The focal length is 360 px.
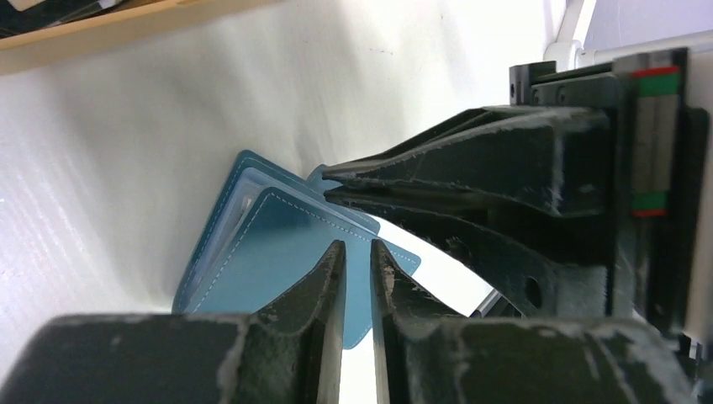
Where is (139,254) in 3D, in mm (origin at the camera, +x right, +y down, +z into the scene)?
(-92, 21, 149)

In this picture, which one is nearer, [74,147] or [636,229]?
[636,229]

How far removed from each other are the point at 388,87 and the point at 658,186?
0.614 feet

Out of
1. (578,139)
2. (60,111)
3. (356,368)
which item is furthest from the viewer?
(356,368)

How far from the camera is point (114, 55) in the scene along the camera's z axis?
13.9 cm

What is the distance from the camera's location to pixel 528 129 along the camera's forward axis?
0.084m

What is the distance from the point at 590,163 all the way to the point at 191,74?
156 millimetres

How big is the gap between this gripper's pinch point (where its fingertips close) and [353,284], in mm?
69

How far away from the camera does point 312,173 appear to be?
204 mm

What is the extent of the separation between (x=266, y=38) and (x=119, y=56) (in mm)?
67

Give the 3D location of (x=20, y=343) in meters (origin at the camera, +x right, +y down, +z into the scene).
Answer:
(-0.120, 0.049, 0.126)

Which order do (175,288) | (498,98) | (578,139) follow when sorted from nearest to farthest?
(578,139) < (175,288) < (498,98)

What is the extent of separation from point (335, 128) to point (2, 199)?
147 millimetres

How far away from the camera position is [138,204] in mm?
148

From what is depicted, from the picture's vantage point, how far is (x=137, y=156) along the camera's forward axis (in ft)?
0.482

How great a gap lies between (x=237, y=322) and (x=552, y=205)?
71mm

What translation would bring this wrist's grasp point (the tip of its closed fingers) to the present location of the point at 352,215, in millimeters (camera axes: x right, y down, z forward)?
(-4, -11, 69)

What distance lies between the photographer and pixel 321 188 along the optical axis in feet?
0.665

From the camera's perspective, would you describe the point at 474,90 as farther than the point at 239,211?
Yes

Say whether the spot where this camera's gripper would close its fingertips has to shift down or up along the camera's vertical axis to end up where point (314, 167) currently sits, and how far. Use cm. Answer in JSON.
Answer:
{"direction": "up", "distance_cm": 3.9}

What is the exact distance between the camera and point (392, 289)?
9.3cm

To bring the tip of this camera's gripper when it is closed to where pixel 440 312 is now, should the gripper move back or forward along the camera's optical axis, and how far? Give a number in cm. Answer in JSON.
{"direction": "back", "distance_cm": 7.2}

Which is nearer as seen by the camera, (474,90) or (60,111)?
(60,111)

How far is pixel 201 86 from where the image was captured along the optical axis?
0.530 feet

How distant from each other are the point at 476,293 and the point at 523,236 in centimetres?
25.8

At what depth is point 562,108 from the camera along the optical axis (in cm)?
9.1

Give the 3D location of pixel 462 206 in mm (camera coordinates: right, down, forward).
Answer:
(33, 1, 118)
